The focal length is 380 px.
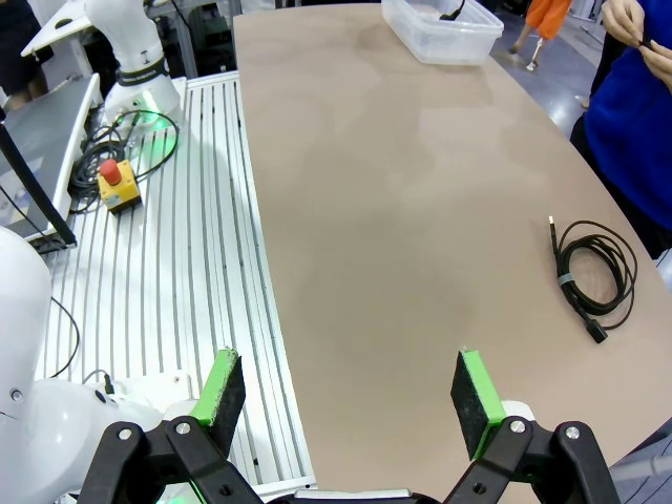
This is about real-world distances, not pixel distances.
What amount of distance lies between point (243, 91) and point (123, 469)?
69.8 cm

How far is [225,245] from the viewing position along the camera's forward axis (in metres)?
0.644

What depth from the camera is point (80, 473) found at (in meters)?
0.225

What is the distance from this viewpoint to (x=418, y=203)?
1.690 feet

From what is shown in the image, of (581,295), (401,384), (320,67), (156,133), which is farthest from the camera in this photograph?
(156,133)

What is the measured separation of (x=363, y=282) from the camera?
1.466 feet

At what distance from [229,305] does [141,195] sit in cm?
33.6

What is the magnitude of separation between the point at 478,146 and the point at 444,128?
2.62 inches

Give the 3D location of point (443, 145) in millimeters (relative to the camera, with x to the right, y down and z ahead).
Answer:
(173, -187, 586)

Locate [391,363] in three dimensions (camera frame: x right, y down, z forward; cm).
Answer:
(5.7, 11.2, 39.6)

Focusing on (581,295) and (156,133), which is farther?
(156,133)

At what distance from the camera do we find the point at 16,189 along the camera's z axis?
63.5 centimetres

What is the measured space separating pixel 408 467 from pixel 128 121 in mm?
892

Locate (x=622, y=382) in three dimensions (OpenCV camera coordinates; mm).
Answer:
(370, 160, 377)

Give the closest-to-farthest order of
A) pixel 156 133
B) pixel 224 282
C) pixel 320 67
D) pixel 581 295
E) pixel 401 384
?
pixel 401 384 → pixel 581 295 → pixel 224 282 → pixel 320 67 → pixel 156 133

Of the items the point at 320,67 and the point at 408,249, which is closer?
the point at 408,249

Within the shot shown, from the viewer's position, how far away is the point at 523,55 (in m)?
2.616

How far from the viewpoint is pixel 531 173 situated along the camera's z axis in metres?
0.562

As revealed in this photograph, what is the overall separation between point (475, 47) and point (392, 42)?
0.199 meters

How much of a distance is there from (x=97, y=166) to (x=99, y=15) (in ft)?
1.162

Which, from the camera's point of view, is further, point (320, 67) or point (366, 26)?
point (366, 26)

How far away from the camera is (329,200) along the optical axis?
1.685 ft

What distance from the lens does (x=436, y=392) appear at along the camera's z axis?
0.379 m
